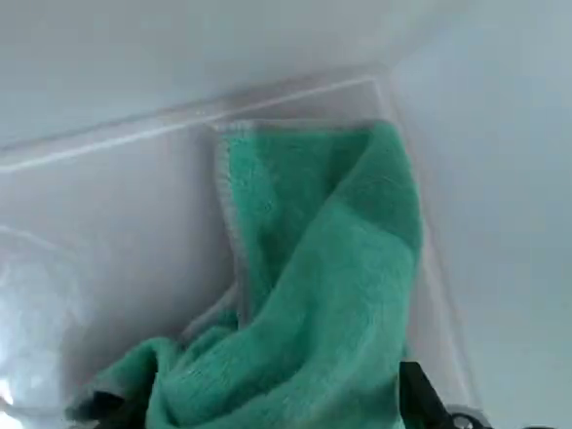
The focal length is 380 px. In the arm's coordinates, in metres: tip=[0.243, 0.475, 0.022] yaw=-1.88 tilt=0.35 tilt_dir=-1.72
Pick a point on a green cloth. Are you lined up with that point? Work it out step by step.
Green cloth: pixel (286, 380)
Where the gripper would land: (292, 365)
Error right in the image ≈ -0.012 m
Error up in the image ≈ 0.011 m, after correcting for the viewing angle (in raw pixels, the point is below the landing spot)
Image right, in the arm's axes = (cos(yaw), sin(yaw)) = (cos(-1.88), sin(-1.88)) = (-0.304, -0.953)
Image up, in the arm's axes = (-sin(yaw), cos(yaw)) = (0.953, -0.304)
Move = error right · image right + error up · image up = -0.012 · (-0.304, -0.953) + 0.011 · (0.953, -0.304) = (0.014, 0.008) m
Target = tip + move = (0.243, 0.475) + (0.014, 0.008) = (0.257, 0.483) m
Length of the move = √(0.014² + 0.008²) = 0.016 m
Lined up (within 0.02 m)? 0.016 < 0.02, so yes
